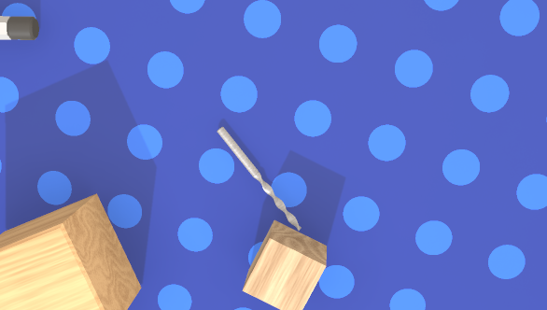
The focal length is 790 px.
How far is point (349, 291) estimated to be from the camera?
1.281ft

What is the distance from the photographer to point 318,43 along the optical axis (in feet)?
1.20

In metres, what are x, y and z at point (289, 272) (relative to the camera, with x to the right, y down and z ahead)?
(0.007, 0.054, 0.360)

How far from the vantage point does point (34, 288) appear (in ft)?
1.13

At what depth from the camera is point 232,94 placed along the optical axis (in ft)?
1.23

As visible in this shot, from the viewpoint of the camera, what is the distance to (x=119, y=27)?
372 millimetres

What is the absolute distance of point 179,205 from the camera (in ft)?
1.27

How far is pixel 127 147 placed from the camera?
1.260ft

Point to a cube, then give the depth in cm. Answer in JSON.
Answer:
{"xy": [286, 269], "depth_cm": 36.0}

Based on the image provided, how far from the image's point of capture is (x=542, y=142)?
36.8 centimetres
